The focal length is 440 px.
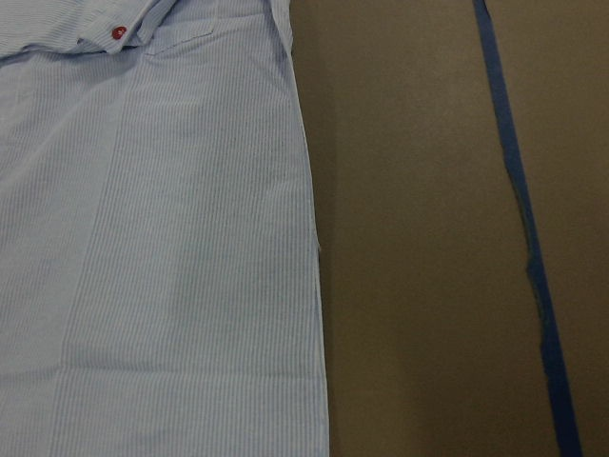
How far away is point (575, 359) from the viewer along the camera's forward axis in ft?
0.717

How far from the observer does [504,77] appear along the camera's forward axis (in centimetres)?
28.8

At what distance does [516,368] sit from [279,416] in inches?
4.89

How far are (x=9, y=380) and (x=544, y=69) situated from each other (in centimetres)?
39.0

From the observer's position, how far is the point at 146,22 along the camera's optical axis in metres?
0.358

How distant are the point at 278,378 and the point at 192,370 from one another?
0.166 feet

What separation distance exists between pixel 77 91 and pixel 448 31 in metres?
0.289

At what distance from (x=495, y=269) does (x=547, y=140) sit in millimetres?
90

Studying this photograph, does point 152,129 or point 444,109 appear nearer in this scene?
point 444,109

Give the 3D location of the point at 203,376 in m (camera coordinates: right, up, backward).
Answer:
(-0.058, -0.084, -0.248)

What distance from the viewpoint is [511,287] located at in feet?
0.780

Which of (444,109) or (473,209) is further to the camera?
(444,109)

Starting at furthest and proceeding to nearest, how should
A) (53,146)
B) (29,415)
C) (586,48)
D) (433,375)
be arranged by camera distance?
(53,146) > (586,48) > (29,415) > (433,375)

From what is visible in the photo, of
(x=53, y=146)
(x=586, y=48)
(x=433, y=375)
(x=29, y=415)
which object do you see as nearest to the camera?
(x=433, y=375)

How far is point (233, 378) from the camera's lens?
0.245 metres

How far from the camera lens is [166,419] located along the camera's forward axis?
9.56 inches

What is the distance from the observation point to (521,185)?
0.847 ft

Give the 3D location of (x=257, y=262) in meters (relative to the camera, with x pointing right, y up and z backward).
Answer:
(-0.029, -0.021, -0.268)

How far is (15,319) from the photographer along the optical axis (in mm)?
284

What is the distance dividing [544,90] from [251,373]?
0.250 m

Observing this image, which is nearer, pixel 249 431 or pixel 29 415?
pixel 249 431

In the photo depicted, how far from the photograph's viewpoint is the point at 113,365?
0.260 m

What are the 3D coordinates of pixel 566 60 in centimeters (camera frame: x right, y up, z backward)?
(16.9, 10.8, -28.5)
